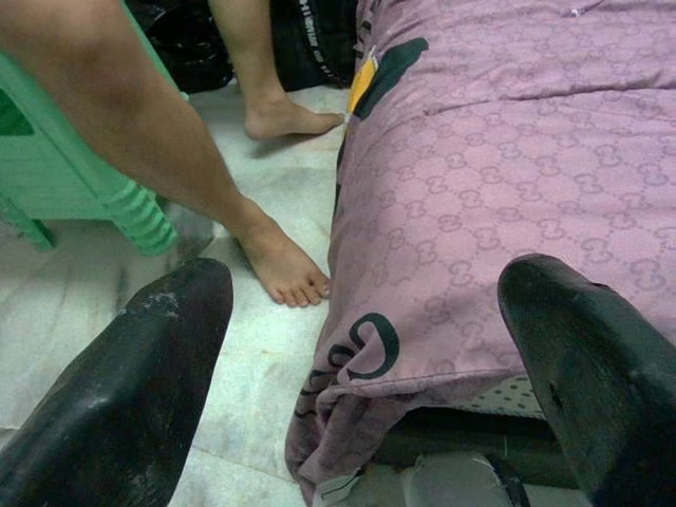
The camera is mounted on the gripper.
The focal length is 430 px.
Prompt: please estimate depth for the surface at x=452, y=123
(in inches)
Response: About 12.0in.

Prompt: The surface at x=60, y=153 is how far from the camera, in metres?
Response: About 0.689m.

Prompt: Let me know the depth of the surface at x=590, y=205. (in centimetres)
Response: About 23.0cm.

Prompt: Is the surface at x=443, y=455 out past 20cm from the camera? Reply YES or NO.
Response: YES.

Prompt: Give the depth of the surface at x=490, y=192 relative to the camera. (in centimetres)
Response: About 25.1cm.

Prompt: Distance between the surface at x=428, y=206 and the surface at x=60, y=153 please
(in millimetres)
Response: About 673mm.

